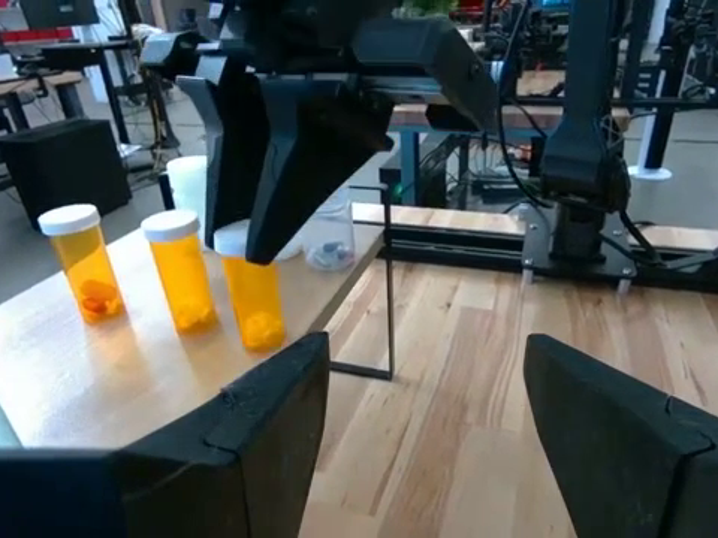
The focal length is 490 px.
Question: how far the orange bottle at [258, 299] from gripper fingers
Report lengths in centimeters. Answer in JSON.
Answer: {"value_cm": 14.9}

